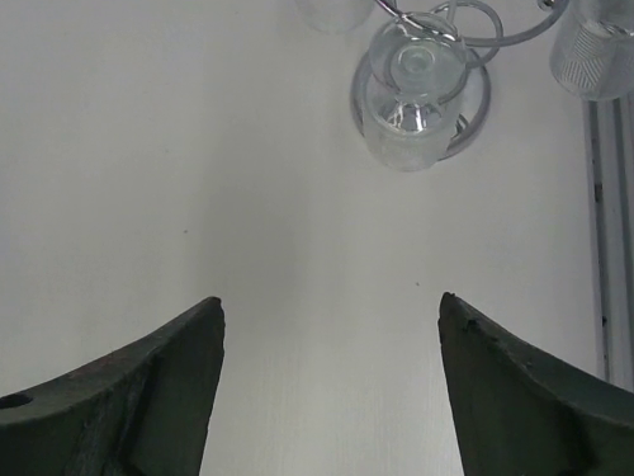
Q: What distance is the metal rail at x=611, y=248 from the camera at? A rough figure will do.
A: 47 cm
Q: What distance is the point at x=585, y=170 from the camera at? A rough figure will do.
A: 49 cm
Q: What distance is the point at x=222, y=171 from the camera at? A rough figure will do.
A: 54 cm
